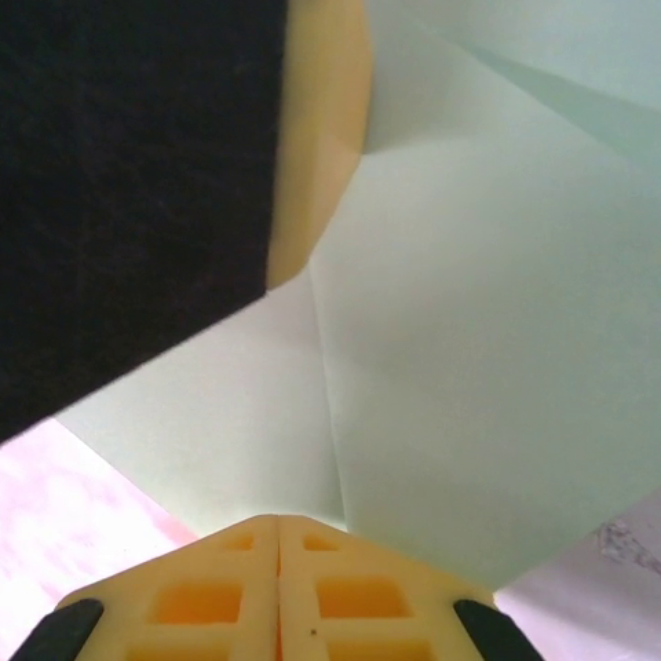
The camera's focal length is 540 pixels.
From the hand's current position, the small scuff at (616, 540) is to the right.
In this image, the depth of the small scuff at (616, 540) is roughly 8.2 cm.
